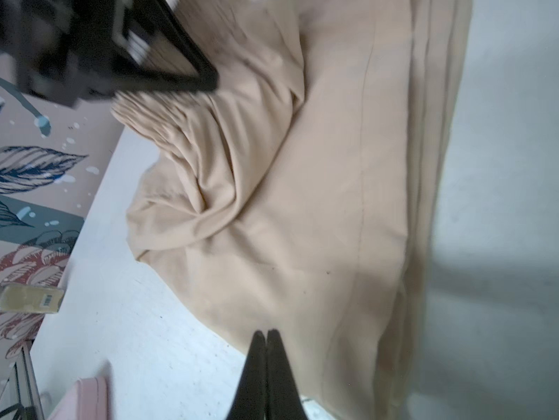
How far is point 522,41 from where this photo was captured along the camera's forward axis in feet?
0.423

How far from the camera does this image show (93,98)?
126 millimetres

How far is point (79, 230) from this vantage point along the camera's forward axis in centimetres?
56.5

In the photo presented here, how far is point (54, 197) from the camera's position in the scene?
1.728 ft

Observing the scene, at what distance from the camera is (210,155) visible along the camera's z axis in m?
0.162

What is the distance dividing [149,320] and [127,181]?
28.8 cm

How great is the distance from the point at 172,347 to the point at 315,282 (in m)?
0.161

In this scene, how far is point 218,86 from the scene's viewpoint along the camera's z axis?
0.169m

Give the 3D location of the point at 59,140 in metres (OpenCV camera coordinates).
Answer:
(-0.523, -0.154, 0.528)

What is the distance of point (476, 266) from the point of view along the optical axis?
0.112 m

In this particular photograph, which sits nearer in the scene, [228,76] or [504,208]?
[504,208]

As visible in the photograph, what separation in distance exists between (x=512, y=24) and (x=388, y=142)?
0.088m

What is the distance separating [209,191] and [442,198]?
0.143m

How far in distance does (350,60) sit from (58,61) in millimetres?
173

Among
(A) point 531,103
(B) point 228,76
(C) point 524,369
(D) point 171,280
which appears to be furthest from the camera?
(D) point 171,280

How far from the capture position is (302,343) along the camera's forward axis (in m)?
0.132

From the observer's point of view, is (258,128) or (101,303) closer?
(258,128)

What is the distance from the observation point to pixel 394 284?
0.379 feet

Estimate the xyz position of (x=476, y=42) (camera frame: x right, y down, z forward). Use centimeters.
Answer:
(11.3, -9.1, 14.2)

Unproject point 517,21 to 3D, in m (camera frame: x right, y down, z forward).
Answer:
(0.128, -0.095, 0.133)

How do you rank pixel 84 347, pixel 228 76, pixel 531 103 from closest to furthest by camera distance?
1. pixel 531 103
2. pixel 228 76
3. pixel 84 347

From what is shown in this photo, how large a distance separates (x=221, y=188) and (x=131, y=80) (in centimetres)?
8.0
